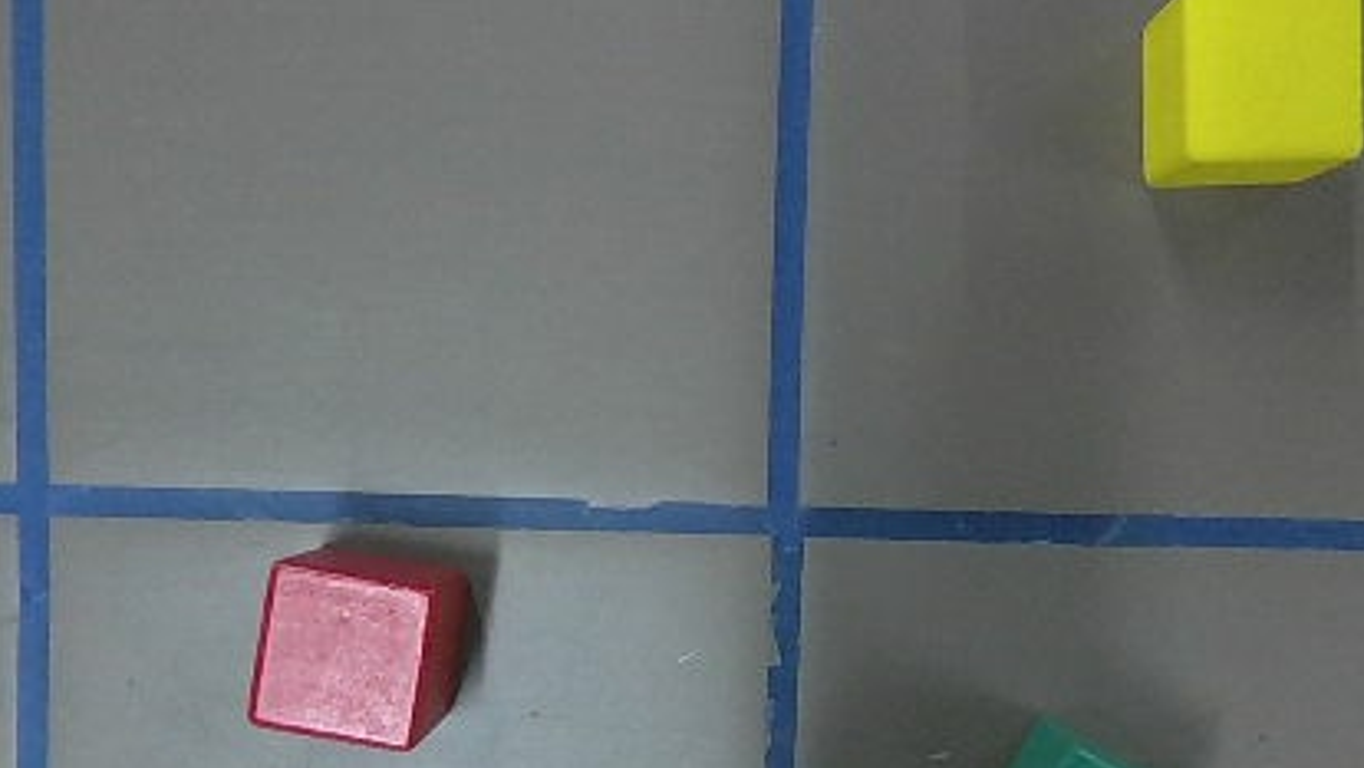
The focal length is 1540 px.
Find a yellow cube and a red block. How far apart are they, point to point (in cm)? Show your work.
Yellow cube: pixel (1250, 57), depth ≈ 42.7 cm
Red block: pixel (364, 631), depth ≈ 44.3 cm
Difference across the image ≈ 29.6 cm
Depth difference = 44.3 - 42.7 = 1.6 cm
Distance = √(difference across the image² + depth difference²) = √(29.6² + 1.6²) = 29.6 cm
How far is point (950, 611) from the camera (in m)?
0.492
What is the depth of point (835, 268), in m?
0.481
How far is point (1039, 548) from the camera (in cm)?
49.0
